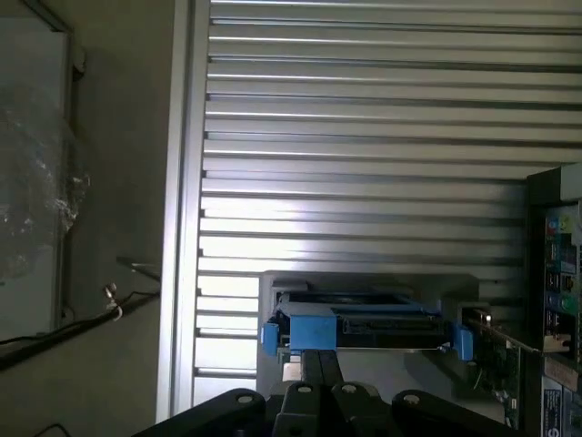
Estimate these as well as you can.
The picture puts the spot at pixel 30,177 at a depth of 104.8 cm.
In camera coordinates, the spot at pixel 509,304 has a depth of 35.1 cm.
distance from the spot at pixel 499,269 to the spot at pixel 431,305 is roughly 7.7 cm
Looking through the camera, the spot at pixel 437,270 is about 35.5 cm away.
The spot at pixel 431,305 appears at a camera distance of 35.1 cm.
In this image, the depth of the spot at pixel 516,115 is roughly 36.0 cm.
